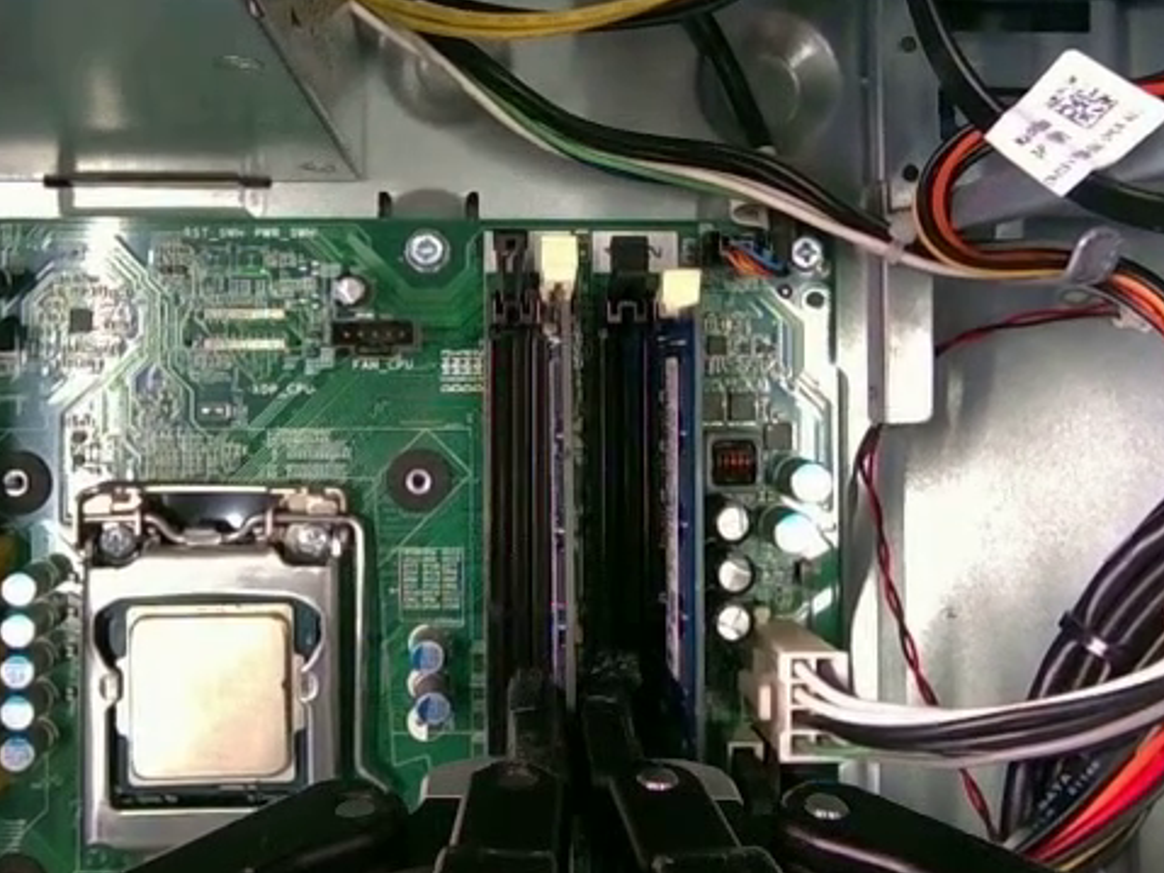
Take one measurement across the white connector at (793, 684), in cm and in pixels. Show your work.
Actual size ≈ 2.2 cm
Opposite edges: (784, 762), (800, 627)
Size in the image = √((800 − 784)² + (762 − 627)²) = 136 px
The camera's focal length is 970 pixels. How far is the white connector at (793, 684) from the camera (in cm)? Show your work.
Depth = focal length × actual size / size in the image = 970 × 2.2 / 136 = 15.7 cm
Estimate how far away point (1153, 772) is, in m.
0.133
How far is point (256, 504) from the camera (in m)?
0.179
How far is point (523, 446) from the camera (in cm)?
17.0
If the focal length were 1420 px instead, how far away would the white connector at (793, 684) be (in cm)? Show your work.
Depth = focal length × actual size / size in the image = 1420 × 2.2 / 136 = 23.0 cm
